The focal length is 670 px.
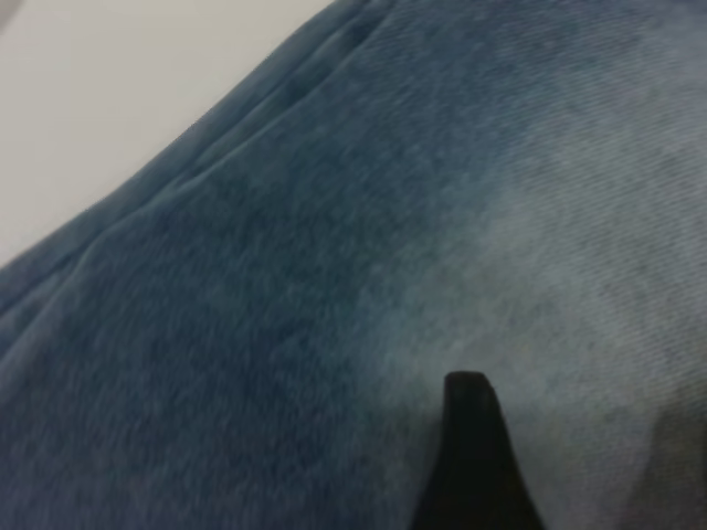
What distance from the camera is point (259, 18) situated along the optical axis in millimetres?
176

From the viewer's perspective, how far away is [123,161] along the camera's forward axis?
0.562ft

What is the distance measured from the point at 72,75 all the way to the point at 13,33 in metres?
0.027

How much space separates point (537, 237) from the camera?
13.4cm

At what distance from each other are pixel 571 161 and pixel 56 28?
0.144 m

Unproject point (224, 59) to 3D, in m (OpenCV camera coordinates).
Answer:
(-0.035, -0.055, 0.174)

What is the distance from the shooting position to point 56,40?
0.616ft

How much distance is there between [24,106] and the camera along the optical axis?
0.601 ft

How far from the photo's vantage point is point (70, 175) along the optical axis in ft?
0.569

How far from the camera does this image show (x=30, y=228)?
0.171 meters

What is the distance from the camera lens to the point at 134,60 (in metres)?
0.180

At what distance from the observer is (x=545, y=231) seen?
134mm

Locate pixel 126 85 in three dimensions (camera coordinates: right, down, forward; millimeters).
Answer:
(-61, -49, 178)

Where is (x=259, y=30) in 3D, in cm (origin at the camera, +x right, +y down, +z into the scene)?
(-2.6, -6.2, 17.5)

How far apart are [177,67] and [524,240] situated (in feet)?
0.334

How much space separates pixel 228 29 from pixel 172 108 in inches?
1.01
